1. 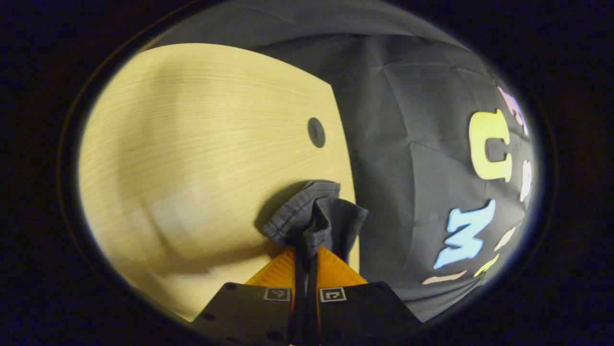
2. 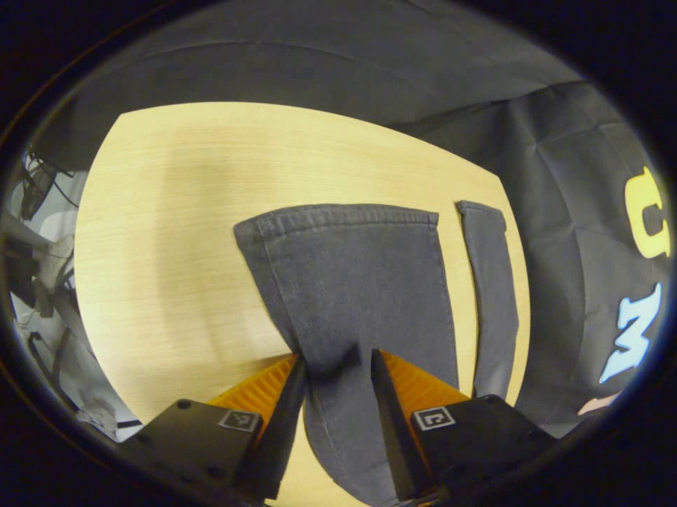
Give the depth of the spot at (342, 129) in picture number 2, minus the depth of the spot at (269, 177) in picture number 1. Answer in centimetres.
6cm
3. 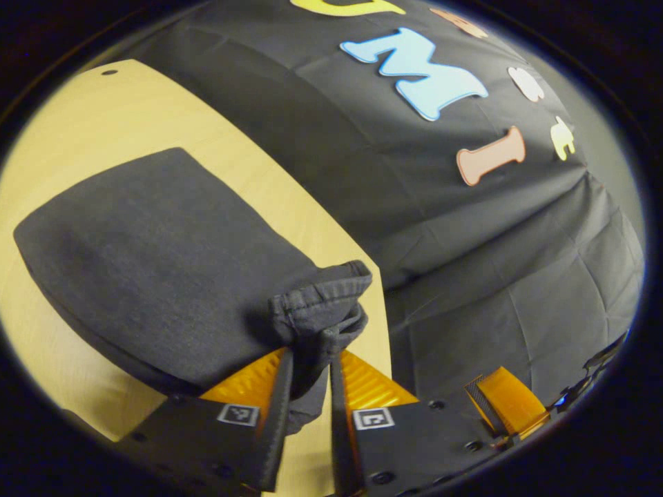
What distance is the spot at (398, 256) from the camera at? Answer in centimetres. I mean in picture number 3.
86cm
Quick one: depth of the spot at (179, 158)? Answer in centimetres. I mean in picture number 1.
10cm
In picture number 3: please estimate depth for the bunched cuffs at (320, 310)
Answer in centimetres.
12cm
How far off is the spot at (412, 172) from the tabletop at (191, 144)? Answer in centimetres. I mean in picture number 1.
63cm
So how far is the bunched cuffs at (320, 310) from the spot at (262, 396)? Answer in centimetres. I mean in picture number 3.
6cm
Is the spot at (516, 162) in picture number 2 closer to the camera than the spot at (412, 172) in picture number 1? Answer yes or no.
no
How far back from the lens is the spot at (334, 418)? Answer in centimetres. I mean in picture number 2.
14cm
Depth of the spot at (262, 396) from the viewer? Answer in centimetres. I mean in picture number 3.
8cm
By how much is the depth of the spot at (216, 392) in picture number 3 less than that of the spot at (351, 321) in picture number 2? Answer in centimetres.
10cm
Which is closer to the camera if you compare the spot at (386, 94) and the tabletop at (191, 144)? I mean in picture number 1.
the tabletop at (191, 144)
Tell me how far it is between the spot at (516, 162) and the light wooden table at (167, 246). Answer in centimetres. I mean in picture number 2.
111cm
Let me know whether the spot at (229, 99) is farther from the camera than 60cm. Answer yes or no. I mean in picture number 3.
no
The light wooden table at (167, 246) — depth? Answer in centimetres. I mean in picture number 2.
12cm
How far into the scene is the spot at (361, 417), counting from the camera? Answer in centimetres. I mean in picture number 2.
15cm
